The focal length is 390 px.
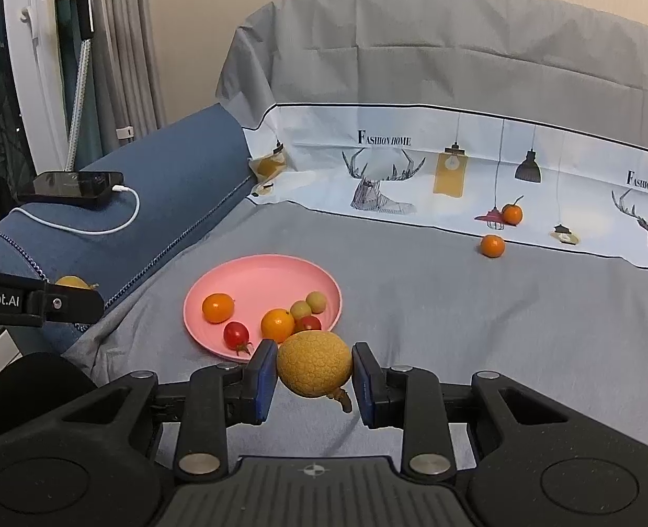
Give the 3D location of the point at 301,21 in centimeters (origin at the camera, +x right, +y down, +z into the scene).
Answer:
(-4.6, -52.1, 73.2)

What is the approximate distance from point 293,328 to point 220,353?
0.088 m

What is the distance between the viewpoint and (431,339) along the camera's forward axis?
0.449m

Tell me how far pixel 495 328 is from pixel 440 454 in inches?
17.47

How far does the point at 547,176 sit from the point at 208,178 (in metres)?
0.671

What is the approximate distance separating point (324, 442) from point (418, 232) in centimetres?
41.8

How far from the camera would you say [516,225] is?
2.167 feet

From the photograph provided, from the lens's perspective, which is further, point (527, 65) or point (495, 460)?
point (527, 65)

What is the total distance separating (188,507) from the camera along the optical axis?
46mm

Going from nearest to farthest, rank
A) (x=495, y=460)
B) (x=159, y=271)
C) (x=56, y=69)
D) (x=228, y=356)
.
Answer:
(x=495, y=460) < (x=228, y=356) < (x=159, y=271) < (x=56, y=69)

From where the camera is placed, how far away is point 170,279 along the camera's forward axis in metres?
0.531

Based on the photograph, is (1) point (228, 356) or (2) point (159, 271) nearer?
(1) point (228, 356)

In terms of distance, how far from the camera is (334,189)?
77.9 cm

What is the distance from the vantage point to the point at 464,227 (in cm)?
66.2

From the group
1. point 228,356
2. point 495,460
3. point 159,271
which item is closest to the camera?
point 495,460

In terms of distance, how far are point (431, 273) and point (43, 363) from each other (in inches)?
20.53

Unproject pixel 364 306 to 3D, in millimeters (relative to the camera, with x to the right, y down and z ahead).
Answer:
(53, 56, 506)

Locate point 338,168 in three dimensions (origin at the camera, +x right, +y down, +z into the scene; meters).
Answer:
(0.031, -0.206, 0.834)

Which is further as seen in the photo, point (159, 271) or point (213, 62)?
point (213, 62)

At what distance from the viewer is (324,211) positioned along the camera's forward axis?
2.375 feet

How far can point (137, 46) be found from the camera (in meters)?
0.952

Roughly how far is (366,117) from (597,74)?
514 mm

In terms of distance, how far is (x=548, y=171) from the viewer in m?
0.706
